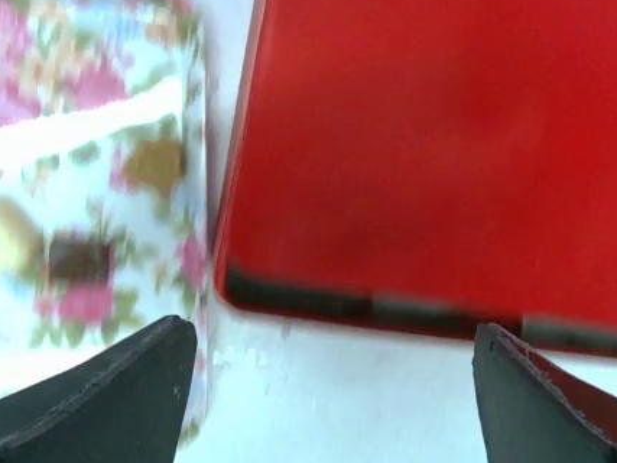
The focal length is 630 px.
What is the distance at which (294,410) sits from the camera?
1.060ft

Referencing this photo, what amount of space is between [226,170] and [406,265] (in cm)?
10.0

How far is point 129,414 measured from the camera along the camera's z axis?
0.112 metres

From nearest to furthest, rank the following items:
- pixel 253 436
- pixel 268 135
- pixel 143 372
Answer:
1. pixel 143 372
2. pixel 268 135
3. pixel 253 436

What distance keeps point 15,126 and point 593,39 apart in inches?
9.58

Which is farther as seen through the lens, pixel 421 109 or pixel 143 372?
pixel 421 109

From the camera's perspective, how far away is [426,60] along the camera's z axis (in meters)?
0.236

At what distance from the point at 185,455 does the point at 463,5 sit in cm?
24.7

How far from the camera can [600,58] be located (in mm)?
248

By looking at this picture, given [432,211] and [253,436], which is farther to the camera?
[253,436]

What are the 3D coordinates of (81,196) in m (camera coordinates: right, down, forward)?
(-0.100, -0.015, 0.286)

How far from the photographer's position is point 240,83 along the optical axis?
29.0 cm

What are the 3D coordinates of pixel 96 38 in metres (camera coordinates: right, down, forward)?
(-0.090, -0.082, 0.278)

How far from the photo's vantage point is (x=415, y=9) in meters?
0.232

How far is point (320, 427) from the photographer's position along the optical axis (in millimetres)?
327

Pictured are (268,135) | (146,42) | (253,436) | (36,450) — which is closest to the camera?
(36,450)

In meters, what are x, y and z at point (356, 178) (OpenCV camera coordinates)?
(0.019, -0.020, 0.237)

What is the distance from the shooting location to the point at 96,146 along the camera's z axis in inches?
11.18

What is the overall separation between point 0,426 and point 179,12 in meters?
0.232

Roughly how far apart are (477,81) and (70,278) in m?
0.197

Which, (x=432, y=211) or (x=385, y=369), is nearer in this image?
(x=432, y=211)

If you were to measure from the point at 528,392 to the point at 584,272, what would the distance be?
0.588ft

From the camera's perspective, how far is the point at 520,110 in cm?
24.6
